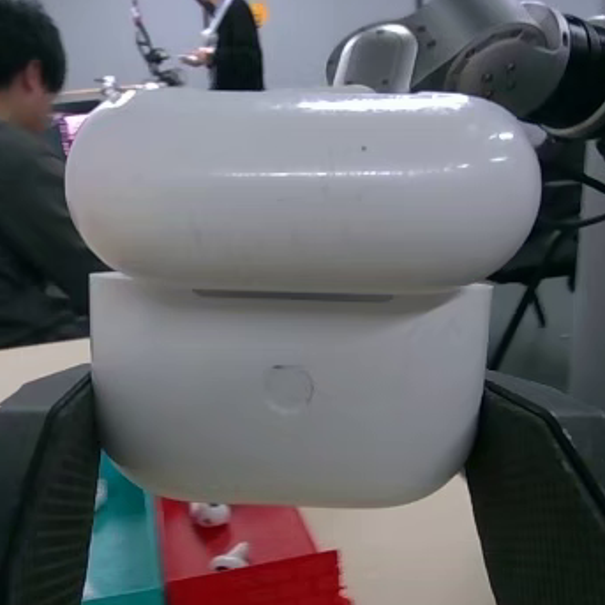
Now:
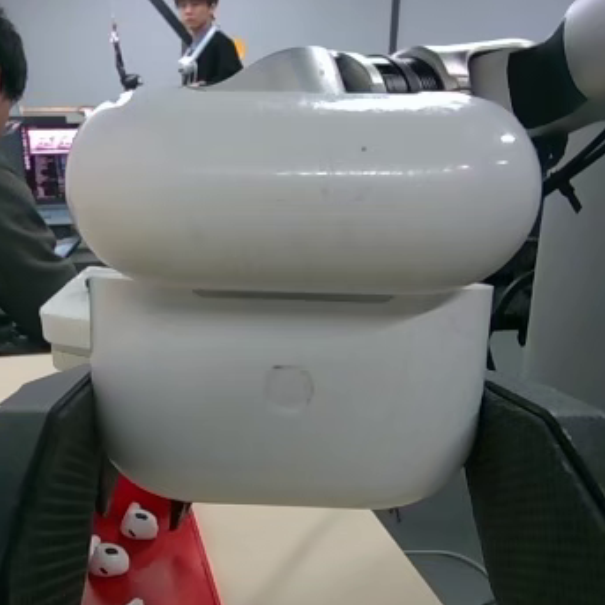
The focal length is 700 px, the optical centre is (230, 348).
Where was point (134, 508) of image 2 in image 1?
hidden
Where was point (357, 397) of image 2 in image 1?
moved
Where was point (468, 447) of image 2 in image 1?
on the gripper
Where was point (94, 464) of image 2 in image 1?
on the gripper
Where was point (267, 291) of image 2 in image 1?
moved
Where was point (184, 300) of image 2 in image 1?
moved
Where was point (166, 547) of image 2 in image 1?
hidden
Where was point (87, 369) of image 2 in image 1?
on the gripper
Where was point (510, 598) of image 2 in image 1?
on the gripper
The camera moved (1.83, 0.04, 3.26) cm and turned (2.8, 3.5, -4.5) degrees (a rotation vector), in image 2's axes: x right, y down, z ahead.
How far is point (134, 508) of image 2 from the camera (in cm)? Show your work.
Match in image 1: hidden, so can't triangulate
Estimated depth ≈ 41.6 cm
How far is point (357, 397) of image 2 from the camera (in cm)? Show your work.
Match in image 1: it moved, so can't triangulate
Estimated depth ≈ 8.4 cm
